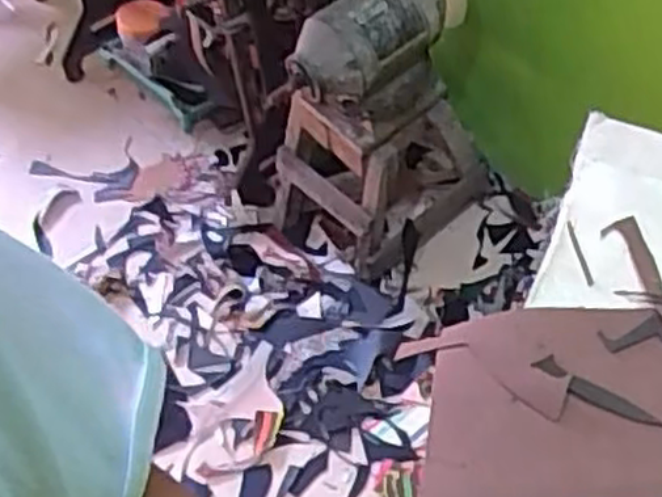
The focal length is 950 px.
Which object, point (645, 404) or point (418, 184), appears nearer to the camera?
point (645, 404)

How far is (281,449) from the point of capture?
1.51m

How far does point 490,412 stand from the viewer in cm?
67.8

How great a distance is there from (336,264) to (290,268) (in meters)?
0.09

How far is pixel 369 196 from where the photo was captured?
4.950 feet

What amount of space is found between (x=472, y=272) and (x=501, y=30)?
429 millimetres

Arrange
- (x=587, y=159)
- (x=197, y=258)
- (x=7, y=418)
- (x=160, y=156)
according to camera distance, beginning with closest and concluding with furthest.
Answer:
(x=7, y=418), (x=587, y=159), (x=197, y=258), (x=160, y=156)

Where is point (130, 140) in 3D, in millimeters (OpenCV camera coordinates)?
(-402, -219, 2027)

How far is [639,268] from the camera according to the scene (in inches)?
29.44

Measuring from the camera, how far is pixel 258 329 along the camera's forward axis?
5.384 feet

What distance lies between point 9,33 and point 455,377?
185.4cm

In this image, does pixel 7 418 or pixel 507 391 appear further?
pixel 507 391

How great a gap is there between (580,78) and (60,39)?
1.20 m

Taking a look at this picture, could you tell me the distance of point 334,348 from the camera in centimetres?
159.9

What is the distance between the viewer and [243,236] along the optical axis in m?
1.77

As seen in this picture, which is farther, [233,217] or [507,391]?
[233,217]

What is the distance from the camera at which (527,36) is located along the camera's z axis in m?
1.58

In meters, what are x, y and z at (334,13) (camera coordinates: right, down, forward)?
(0.008, -0.321, 1.319)

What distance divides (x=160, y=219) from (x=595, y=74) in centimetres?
84.3

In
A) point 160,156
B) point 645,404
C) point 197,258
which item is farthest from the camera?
point 160,156

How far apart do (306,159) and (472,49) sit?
0.36 meters

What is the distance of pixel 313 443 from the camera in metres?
1.50

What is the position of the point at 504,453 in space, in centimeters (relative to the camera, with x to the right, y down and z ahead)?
(12.1, 14.4, 65.5)
